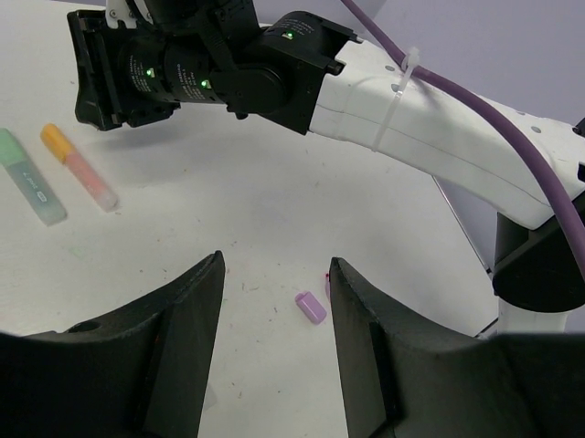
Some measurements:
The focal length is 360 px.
Seen from the wrist camera, is moving the purple pen cap located at (307, 303) toward the orange pen located at (53, 139) a move to the right or to the left?
=> Left.
How should the gripper move sideways to line up with the green pen located at (15, 160): to the left or to the right?
=> Left.
Quick one: in the image, is the purple pen cap located at (307, 303) down or up from the orange pen located at (53, 139)?
=> Down.
Should the purple pen cap located at (307, 303) go down or up in the frame in order to reach the green pen located at (15, 160)?
=> Up.
Would the gripper's fingertips pass the green pen located at (15, 160) on a forward move of 320 mm?
=> Yep.
